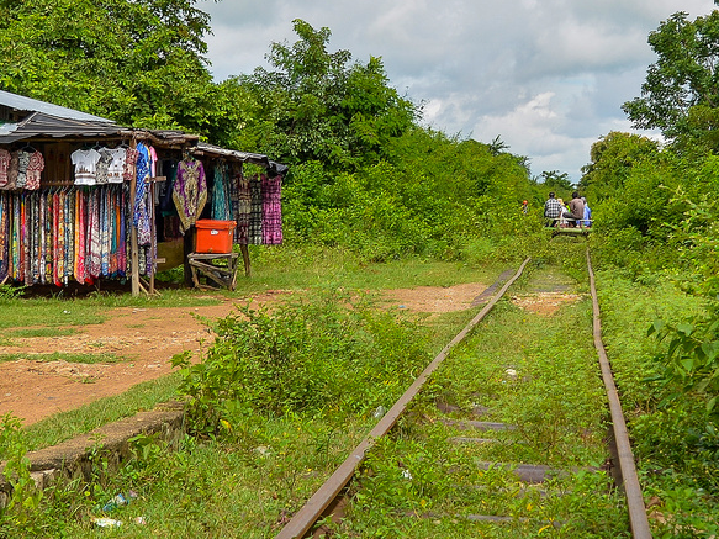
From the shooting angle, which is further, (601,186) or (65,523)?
(601,186)

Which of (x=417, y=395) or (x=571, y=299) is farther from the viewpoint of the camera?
(x=571, y=299)

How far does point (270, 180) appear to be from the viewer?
2486cm

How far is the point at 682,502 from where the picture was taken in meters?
5.73

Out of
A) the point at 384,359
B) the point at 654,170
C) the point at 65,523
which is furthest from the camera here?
the point at 654,170

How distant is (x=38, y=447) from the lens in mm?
7436

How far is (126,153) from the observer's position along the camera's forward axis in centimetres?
1771

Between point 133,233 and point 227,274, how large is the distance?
217 centimetres

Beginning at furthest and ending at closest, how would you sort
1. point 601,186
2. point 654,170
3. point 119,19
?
point 601,186
point 119,19
point 654,170

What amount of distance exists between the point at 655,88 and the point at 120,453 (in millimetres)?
49647

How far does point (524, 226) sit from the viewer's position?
38087 millimetres

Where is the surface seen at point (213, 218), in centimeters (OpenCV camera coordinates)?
(-279, -104, 2178)

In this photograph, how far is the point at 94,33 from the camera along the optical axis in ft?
102

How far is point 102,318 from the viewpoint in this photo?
15.6 metres

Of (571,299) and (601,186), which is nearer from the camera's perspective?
(571,299)

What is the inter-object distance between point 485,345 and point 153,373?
3649 mm

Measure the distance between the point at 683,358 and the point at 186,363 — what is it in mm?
3756

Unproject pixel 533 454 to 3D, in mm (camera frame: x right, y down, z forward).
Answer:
(1159, 1198, 7315)

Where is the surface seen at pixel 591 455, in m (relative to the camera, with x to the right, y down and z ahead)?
(1.52, 1.19, 7.19)

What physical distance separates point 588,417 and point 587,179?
6693cm

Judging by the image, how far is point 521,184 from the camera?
164ft

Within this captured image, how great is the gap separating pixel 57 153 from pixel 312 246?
33.0 feet

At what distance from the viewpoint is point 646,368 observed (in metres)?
8.64
